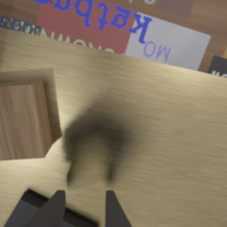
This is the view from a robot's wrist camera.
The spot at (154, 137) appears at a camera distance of fifteen centimetres.
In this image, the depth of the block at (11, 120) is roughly twelve centimetres.
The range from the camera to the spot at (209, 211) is sixteen centimetres.
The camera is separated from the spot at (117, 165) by fifteen centimetres.
